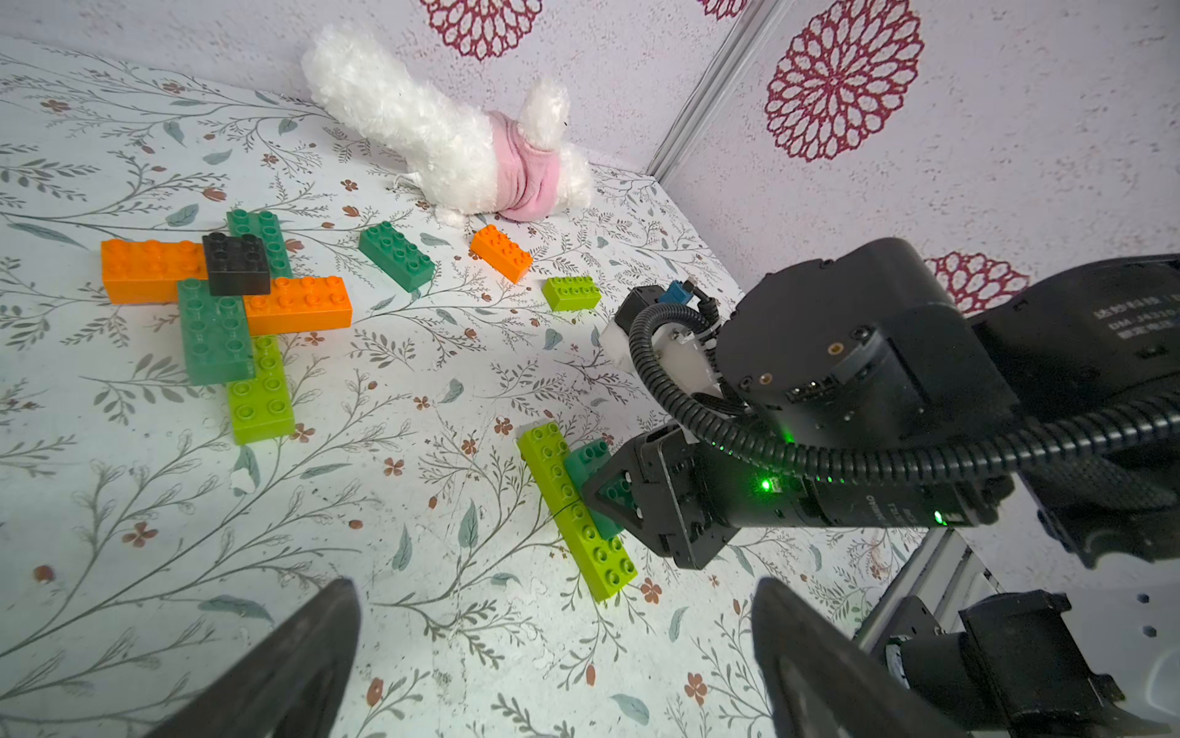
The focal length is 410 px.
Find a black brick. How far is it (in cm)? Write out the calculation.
Pixel: (234, 262)
Opposite edges: (235, 236), (238, 296)
Size in the image = √((238 - 235)² + (296 - 236)²) = 60 px
Physical size ≈ 3.7 cm
Distance = focal length × physical size / size in the image = 410 × 3.7 / 60 = 25.3 cm
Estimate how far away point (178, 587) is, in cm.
21.1
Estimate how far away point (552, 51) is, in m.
0.599
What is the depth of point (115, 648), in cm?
19.0
